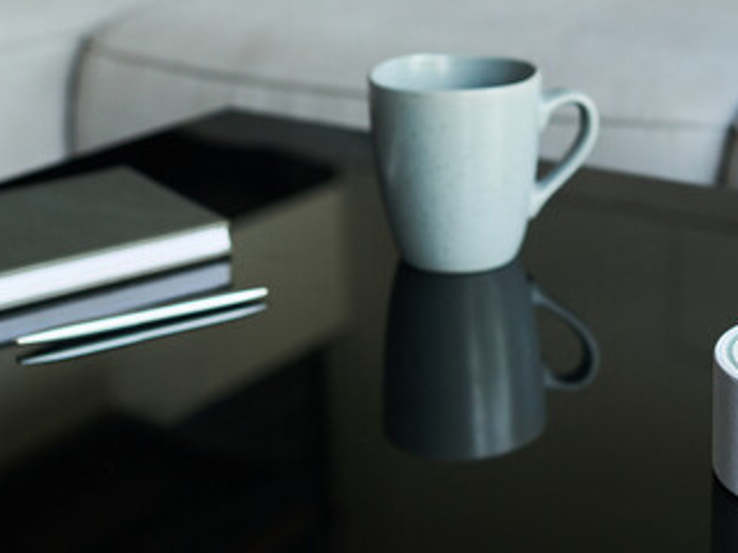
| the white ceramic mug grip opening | 4.0 inches. |
